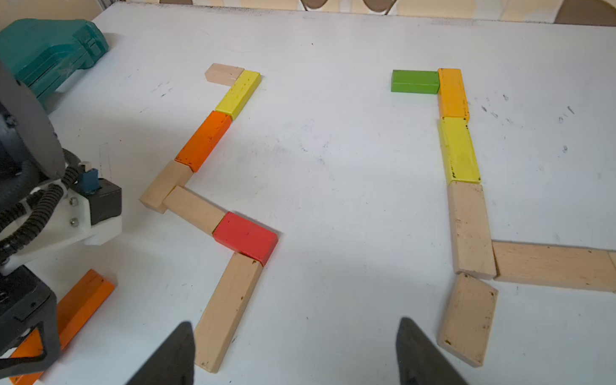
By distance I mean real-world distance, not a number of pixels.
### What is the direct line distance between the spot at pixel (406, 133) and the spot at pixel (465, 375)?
About 0.246 m, straight-line.

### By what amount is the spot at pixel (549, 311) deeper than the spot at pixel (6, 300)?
The spot at pixel (549, 311) is farther by 0.093 m.

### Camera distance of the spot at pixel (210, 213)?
Close to 0.307 m.

